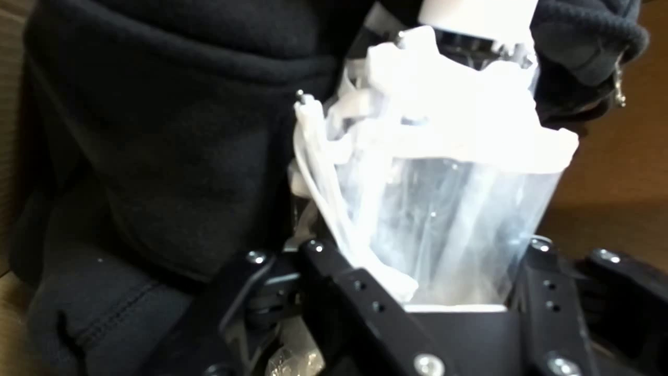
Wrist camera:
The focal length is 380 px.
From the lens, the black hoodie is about 13.0 cm away.
